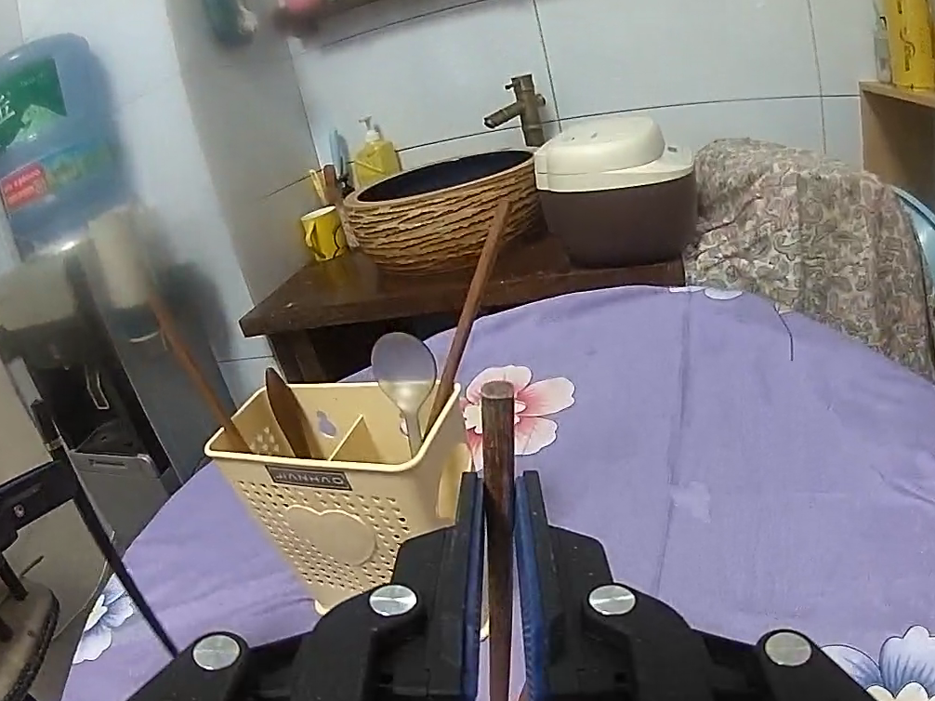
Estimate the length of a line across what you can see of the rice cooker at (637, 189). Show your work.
Physical size: about 22.1 cm
Edge pixels: (540, 199), (695, 184)
Size in the image = sqrt((695 - 540)^2 + (199 - 184)^2) = 156 px
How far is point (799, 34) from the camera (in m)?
0.95
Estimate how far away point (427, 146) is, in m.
1.24
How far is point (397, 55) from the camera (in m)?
1.15
